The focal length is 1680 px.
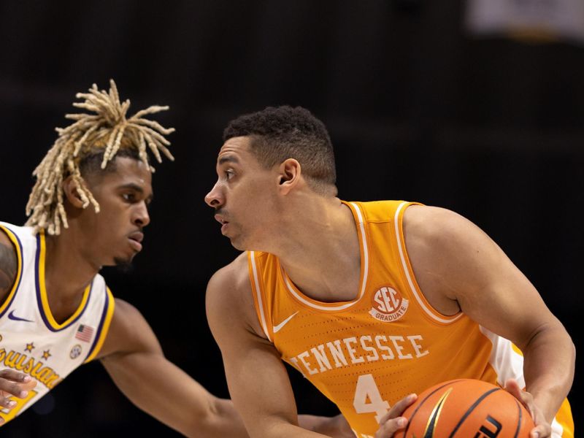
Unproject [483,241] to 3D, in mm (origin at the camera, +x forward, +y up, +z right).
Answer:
(5641, -75, 642)

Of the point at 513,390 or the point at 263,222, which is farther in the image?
the point at 263,222

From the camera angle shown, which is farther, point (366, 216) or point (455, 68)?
point (455, 68)

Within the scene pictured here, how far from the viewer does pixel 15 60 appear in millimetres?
14055

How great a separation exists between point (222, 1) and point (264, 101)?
1.06 m

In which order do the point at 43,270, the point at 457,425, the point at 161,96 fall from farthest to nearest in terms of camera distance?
the point at 161,96 > the point at 43,270 > the point at 457,425

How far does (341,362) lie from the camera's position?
6.15 metres

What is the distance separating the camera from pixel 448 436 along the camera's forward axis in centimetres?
477

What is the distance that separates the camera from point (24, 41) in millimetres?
13875

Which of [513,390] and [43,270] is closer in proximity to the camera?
[513,390]

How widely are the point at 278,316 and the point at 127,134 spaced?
2188 mm

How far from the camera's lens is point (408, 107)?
1469 cm

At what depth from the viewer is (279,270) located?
6223mm

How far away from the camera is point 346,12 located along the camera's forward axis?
13945mm

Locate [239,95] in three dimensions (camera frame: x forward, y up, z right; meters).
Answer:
(14.48, 1.06, -0.45)

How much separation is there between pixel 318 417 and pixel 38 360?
131 cm

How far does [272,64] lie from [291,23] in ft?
1.58

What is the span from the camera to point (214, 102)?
14.5 m

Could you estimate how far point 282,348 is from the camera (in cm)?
627

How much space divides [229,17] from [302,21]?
629mm

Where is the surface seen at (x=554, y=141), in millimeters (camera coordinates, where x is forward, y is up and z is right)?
(15055, 695, 2348)

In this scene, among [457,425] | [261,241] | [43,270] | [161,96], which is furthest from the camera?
[161,96]

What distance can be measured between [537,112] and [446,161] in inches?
36.6
